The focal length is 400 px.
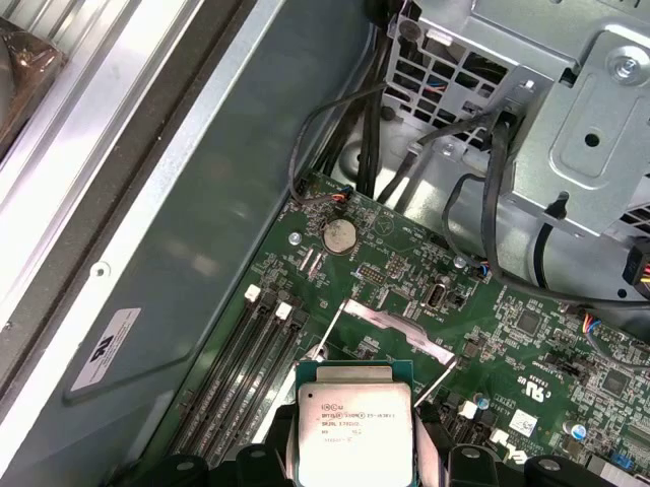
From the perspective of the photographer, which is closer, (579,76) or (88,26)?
(579,76)

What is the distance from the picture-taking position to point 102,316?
0.332 ft

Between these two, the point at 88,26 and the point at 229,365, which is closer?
the point at 229,365

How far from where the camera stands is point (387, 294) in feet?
0.792

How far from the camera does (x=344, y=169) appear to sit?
0.267 meters

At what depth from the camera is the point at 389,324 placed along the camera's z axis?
23.9cm

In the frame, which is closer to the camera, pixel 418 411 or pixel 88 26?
pixel 418 411

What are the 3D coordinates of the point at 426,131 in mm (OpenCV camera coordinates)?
(68, -78, 266)

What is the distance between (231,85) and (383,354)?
0.592 ft

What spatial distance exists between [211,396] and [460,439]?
0.477ft

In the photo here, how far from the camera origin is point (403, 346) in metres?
0.237

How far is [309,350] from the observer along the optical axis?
239mm

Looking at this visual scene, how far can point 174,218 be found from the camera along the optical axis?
0.428 ft

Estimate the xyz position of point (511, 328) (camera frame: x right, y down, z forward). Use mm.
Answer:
(111, 46, 236)

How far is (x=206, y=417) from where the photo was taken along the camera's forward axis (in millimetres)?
236

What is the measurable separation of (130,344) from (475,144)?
22.1 centimetres

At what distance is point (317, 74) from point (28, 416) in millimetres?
169

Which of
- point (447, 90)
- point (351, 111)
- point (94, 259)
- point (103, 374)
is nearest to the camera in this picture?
point (94, 259)

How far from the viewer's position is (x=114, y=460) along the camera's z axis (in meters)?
0.215

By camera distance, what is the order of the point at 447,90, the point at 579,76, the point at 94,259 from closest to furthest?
1. the point at 94,259
2. the point at 579,76
3. the point at 447,90

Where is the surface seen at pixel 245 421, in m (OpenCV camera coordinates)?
(-0.046, 0.101, 0.235)

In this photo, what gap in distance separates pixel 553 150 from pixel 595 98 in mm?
29

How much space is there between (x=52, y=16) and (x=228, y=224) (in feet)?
0.835
